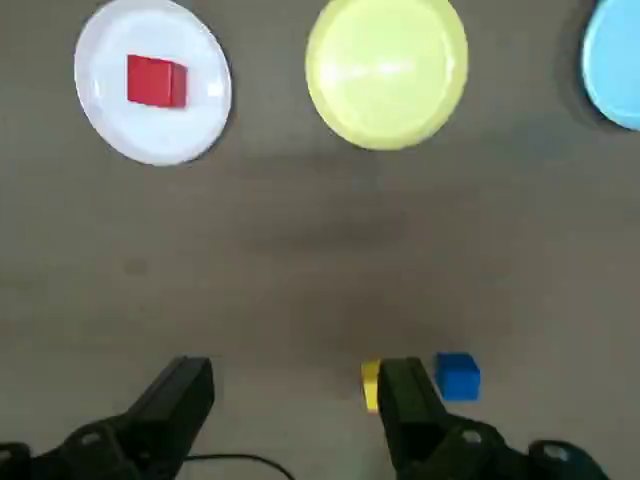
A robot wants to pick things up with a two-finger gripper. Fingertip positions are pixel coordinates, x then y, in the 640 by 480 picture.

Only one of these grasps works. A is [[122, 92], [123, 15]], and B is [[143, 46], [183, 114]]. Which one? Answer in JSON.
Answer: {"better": "B", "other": "misses"}

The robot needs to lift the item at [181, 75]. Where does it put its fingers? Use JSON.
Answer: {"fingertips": [[159, 54], [164, 112]]}

